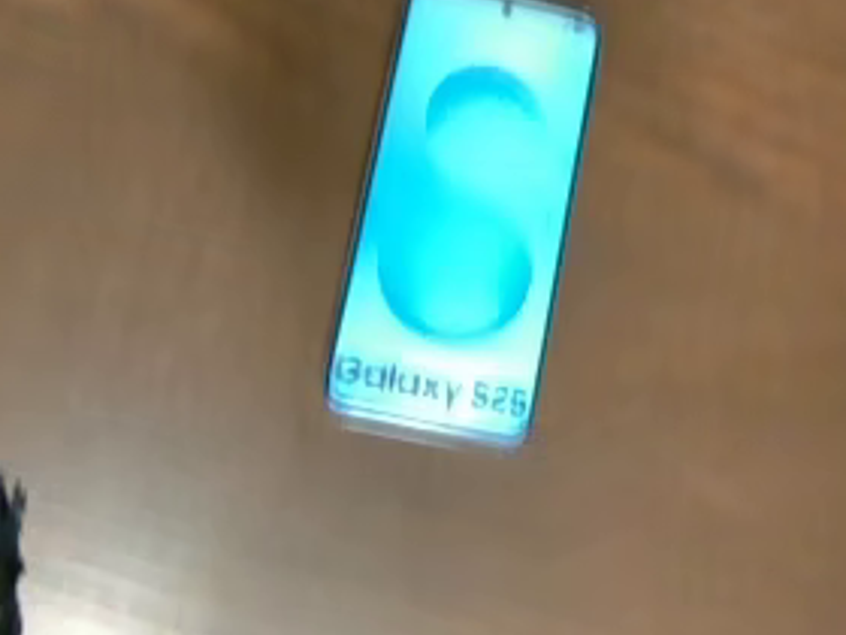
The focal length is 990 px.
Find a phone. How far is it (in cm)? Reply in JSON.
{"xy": [494, 71], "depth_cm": 33.3}
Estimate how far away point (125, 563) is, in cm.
29.8
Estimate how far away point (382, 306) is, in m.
0.316
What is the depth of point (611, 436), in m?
0.334
